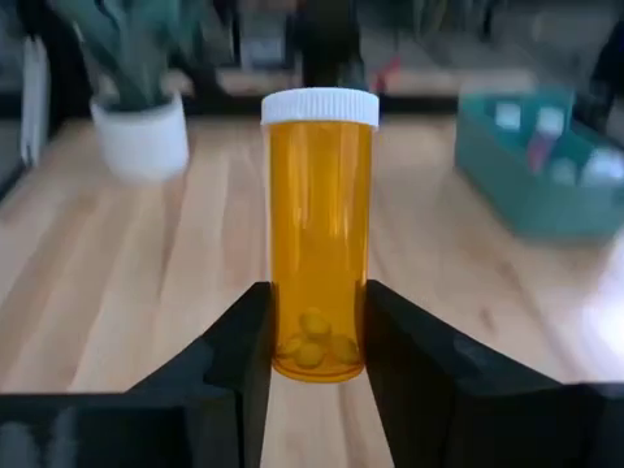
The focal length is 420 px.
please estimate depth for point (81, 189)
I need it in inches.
17.4

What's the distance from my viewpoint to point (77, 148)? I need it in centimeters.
51.1

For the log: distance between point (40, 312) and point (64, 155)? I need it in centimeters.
26.0

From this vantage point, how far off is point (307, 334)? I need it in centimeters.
9.3

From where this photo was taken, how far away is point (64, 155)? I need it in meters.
0.494

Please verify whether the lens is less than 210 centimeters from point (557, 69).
no

